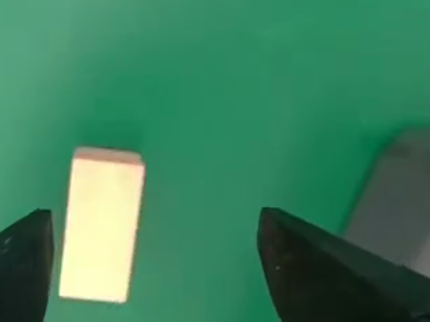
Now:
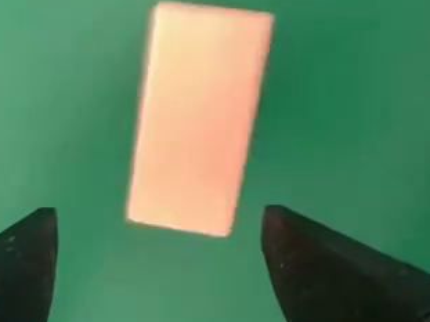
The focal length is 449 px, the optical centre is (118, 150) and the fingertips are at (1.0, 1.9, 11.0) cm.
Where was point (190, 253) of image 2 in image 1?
[100, 320]
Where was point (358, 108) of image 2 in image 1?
[206, 213]
